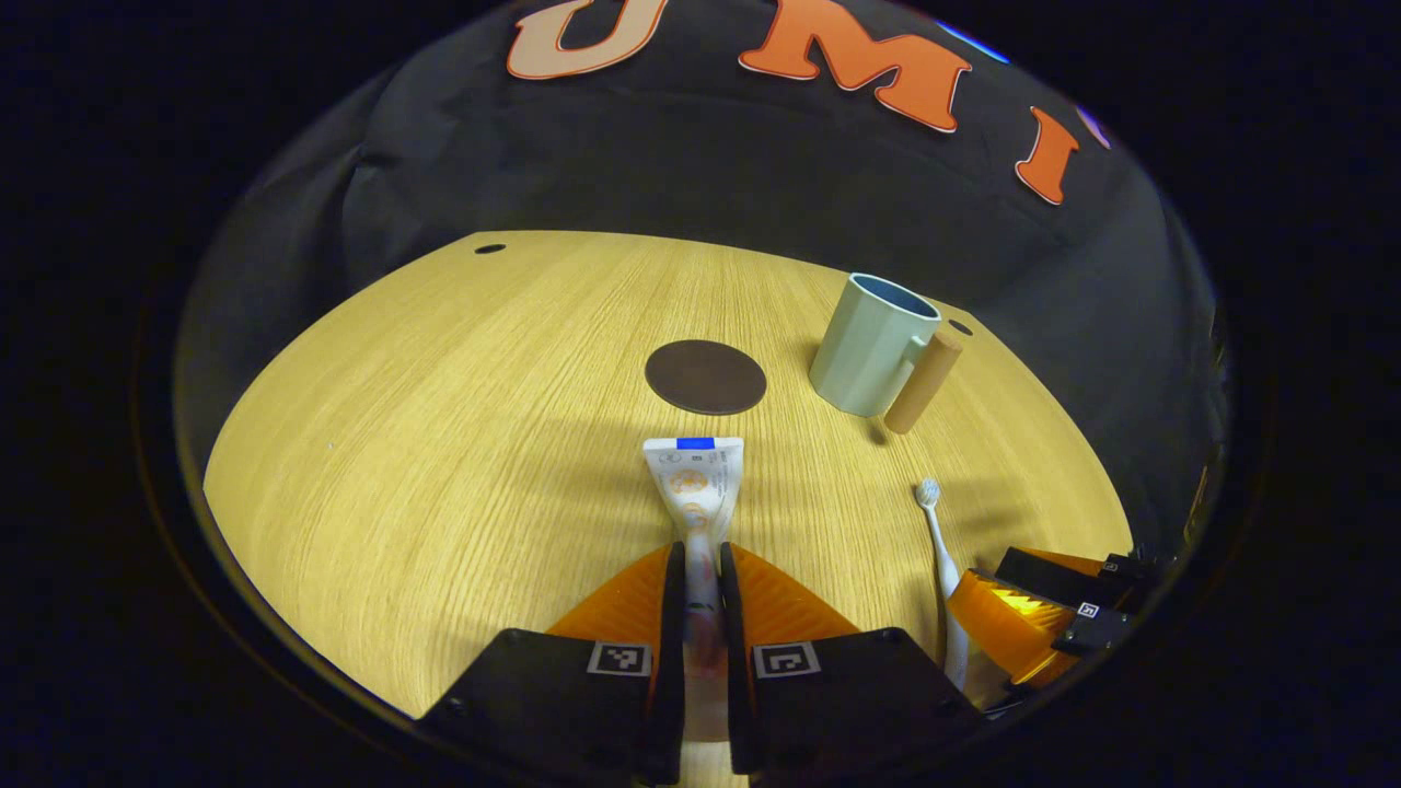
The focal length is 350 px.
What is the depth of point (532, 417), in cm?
21.5
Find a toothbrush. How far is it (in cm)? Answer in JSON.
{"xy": [926, 494], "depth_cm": 19.7}
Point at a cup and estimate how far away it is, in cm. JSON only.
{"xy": [878, 362], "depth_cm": 22.9}
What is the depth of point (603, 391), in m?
0.24
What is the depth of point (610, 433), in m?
0.22
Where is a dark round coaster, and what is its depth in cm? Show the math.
Location: (707, 379)
Opposite edges: (645, 365), (766, 389)
Apparent size = √((766 − 645)² + (389 − 365)²) = 123 px
Physical size ≈ 9.7 cm
Depth = focal length × physical size / apparent size = 350 × 9.7 / 123 = 27.6 cm
